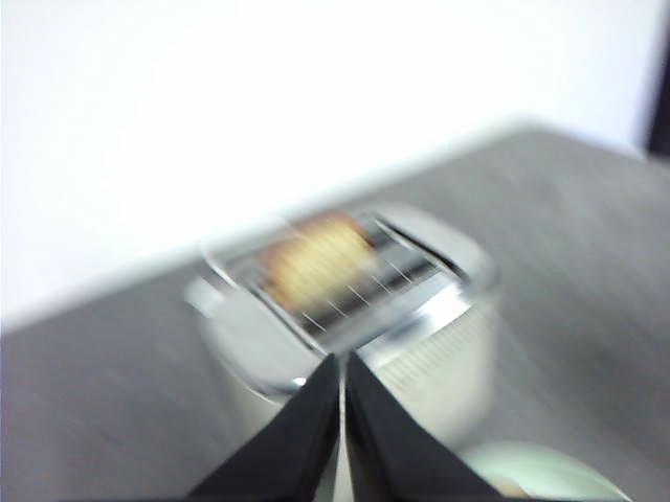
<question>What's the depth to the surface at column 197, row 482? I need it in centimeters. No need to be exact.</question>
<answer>The surface at column 197, row 482 sits about 46 cm away.</answer>
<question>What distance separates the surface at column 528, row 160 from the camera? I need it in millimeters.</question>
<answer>It's about 991 mm away.</answer>
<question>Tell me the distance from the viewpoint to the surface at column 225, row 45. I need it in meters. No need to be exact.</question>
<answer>It's about 0.69 m away.</answer>
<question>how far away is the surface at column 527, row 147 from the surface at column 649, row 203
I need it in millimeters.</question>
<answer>It's about 284 mm.</answer>
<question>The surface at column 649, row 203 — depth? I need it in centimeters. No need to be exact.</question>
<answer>About 83 cm from the camera.</answer>
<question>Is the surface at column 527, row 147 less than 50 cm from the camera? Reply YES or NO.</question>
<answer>NO.</answer>
